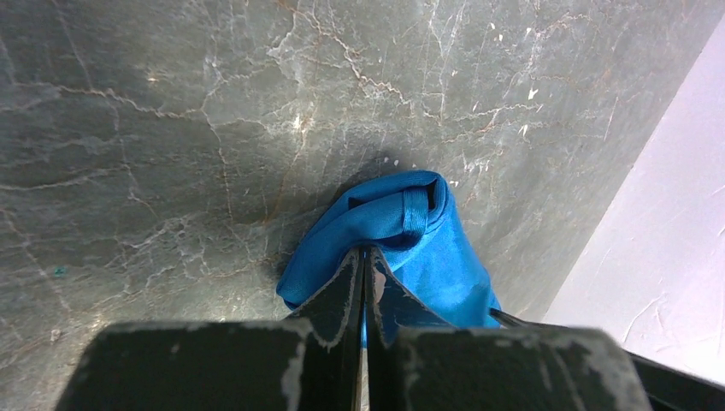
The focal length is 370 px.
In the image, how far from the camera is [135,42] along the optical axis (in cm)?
7.5

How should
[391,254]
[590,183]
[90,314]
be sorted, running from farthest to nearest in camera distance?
[590,183], [391,254], [90,314]

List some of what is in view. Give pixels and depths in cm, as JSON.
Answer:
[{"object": "cloth", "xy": [410, 248], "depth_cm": 15.6}]

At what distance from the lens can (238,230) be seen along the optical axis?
115mm

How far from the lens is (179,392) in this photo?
0.099 feet

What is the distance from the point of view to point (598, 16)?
0.783 feet

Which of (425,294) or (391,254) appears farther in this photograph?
(425,294)

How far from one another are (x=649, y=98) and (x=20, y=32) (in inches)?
24.43

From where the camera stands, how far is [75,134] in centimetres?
7.5

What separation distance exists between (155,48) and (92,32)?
11 mm

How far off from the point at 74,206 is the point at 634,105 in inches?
21.65

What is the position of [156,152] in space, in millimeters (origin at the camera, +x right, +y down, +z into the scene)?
(-51, -13, 88)

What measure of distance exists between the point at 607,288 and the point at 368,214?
0.762 m

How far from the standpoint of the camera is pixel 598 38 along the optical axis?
256mm

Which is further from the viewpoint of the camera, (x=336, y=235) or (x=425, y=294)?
(x=425, y=294)

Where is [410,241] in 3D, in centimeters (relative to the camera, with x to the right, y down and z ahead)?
(1.8, 1.4, 15.5)

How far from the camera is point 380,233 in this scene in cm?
14.2

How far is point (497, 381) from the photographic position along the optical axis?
0.100ft
